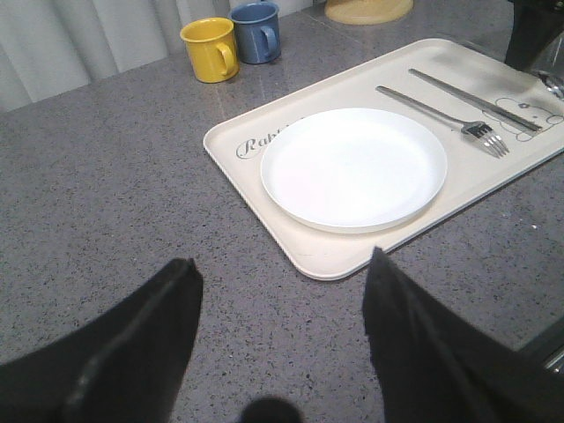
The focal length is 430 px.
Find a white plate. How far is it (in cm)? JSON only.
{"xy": [349, 171], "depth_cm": 44.3}
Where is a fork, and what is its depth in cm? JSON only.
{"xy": [478, 128], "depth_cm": 45.8}
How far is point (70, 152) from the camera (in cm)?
54.1
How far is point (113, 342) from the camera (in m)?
0.07
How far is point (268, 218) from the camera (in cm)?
41.0
